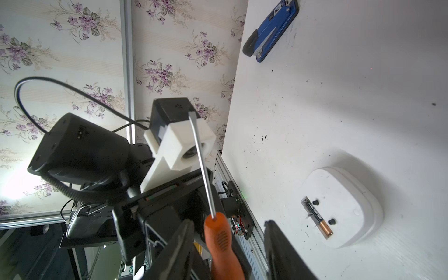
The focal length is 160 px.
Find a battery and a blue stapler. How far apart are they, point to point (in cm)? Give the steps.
Battery: at (318, 218), depth ≈ 23.6 cm
Blue stapler: at (272, 28), depth ≈ 36.7 cm
Difference in the image plane ≈ 35.3 cm
Depth difference = 36.7 − 23.6 = 13.1 cm
Total distance = √(difference in the image plane² + depth difference²) = √(35.3² + 13.1²) = 37.7 cm
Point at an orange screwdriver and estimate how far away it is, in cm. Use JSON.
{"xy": [221, 243], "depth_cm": 10.6}
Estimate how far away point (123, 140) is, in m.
0.188
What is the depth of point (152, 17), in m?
0.535
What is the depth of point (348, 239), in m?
0.195
